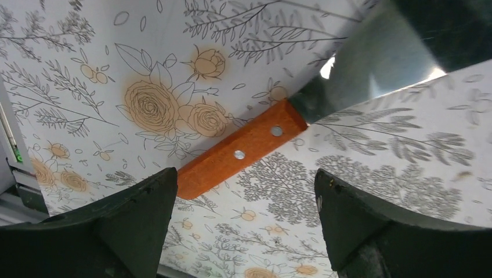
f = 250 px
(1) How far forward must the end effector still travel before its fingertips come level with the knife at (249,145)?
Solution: Approx. 17 mm
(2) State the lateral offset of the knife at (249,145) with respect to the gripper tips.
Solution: Right by 4 mm
